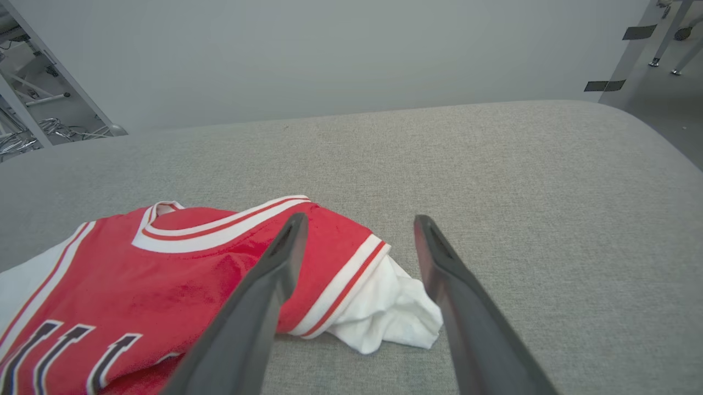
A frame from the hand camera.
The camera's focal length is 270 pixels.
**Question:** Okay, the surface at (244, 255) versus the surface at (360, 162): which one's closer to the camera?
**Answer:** surface at (244, 255)

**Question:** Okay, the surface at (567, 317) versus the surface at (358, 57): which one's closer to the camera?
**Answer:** surface at (567, 317)

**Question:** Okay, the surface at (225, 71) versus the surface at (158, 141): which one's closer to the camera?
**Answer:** surface at (158, 141)

